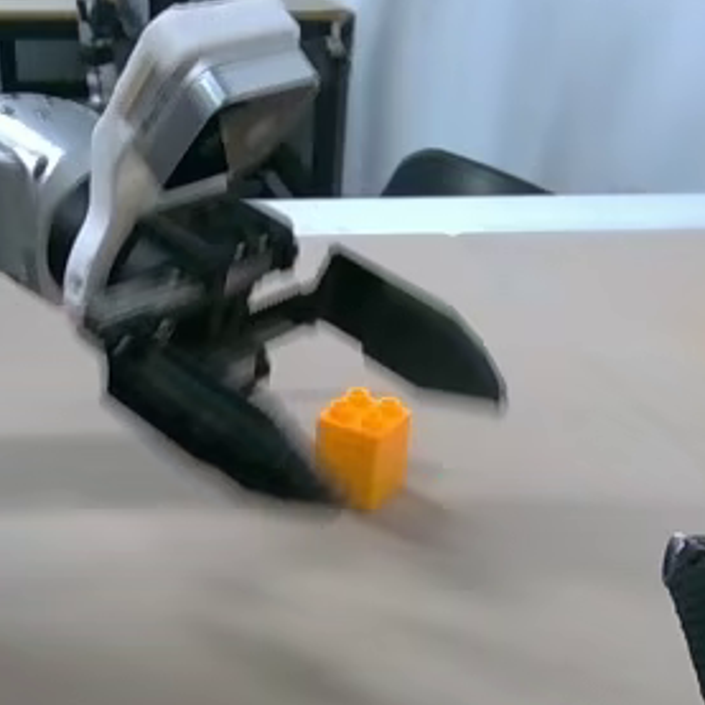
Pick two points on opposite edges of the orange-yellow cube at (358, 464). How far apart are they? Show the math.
Real size ≈ 5.0 cm
Opposite edges: (354, 507), (367, 388)
Size in pixels = sqrt((367 - 354)^2 + (507 - 388)^2) = 120 px
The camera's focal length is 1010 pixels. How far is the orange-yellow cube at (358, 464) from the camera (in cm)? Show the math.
Distance from the camera = focal length * real size / size in pixels = 1010 * 5.0 / 120 = 42.1 cm
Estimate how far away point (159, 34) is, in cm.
25.6
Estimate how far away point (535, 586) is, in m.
0.38
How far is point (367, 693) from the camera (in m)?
0.32
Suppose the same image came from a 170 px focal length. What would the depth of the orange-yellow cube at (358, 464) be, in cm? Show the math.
Distance from the camera = focal length * real size / size in pixels = 170 * 5.0 / 120 = 7.1 cm
